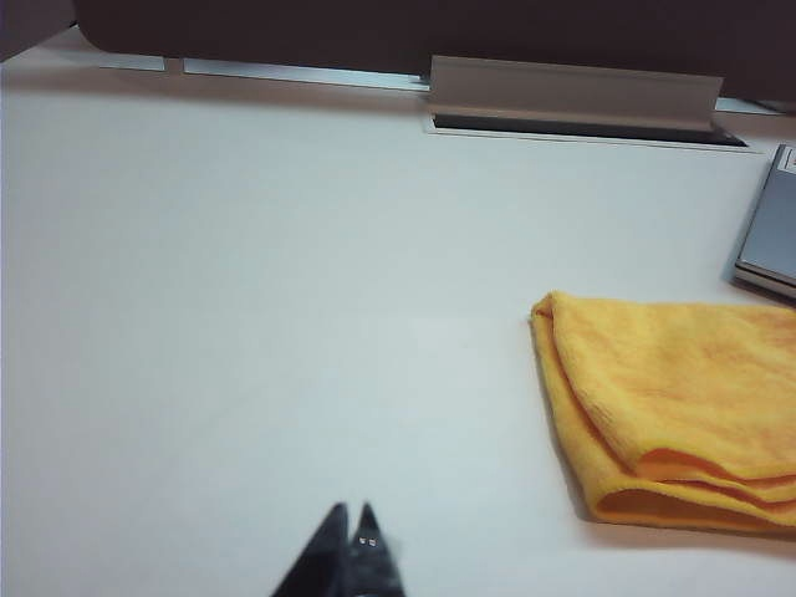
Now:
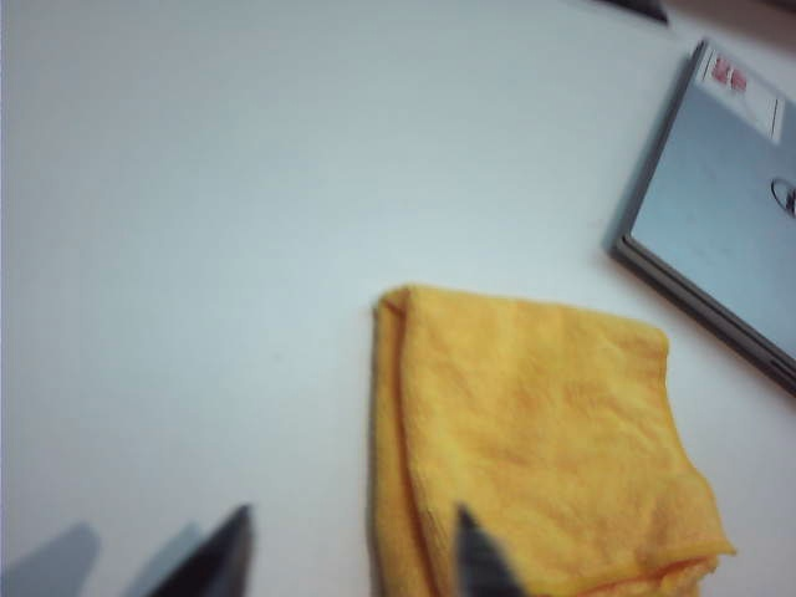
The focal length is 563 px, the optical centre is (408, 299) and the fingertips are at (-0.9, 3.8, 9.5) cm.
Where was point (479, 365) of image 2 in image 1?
[621, 336]
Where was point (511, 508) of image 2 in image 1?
[675, 425]
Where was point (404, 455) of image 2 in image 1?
[569, 385]
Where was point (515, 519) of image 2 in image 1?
[680, 433]
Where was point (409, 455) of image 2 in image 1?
[572, 382]
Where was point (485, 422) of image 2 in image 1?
[636, 372]
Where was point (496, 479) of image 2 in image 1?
[656, 409]
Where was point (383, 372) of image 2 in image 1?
[543, 348]
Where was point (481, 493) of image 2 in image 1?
[644, 416]
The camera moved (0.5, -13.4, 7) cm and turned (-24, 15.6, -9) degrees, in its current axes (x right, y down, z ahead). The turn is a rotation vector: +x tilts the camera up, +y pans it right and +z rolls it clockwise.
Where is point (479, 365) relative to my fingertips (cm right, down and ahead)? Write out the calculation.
Same point in image 1: (621, 336)
Lens distortion: small
Corrected for the turn = (621, 336) rotated by (24, -15.6, 9) degrees = (474, 118)
Disparity in y = 118 - 365 = -247 px
Pixels from centre = 118 - 299 = -181 px
Depth = (focal length * move down - pixels from centre * move ahead) / disparity = (563 * (-13.4) - (-181) * 7) / (-247) = (-7544.2 - (-1267)) / (-247) = -6277.2 / (-247) = 25.4 cm
Right of the camera = (x - centre x) * depth / focal length = (479 - 408) * 25.4 / 563 = 3.2 cm
Down from the camera = (y - centre y) * depth / focal length = (365 - 299) * 25.4 / 563 = 3.0 cm
Offset = (right, down, depth) - fingertips = (3.2, 3.0, 25.4) - (-0.9, 3.8, 9.5) = (4.1, -0.8, 15.9) cm
Between the fingers? no
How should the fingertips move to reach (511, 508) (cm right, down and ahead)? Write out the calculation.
Same point in image 1: (675, 425)
Lens distortion: small
Corrected for the turn = (675, 425) rotated by (24, -15.6, 9) degrees = (499, 210)
Disparity in y = 210 - 508 = -298 px
Pixels from centre = 210 - 299 = -89 px
Depth = (focal length * move down - pixels from centre * move ahead) / disparity = (563 * (-13.4) - (-89) * 7) / (-298) = (-7544.2 - (-623)) / (-298) = -6921.2 / (-298) = 23.2 cm
Right of the camera = (x - centre x) * depth / focal length = (511 - 408) * 23.2 / 563 = 4.2 cm
Down from the camera = (y - centre y) * depth / focal length = (508 - 299) * 23.2 / 563 = 8.6 cm
Offset = (right, down, depth) - fingertips = (4.2, 8.6, 23.2) - (-0.9, 3.8, 9.5) = (5.1, 4.8, 13.7) cm
Between the fingers? no
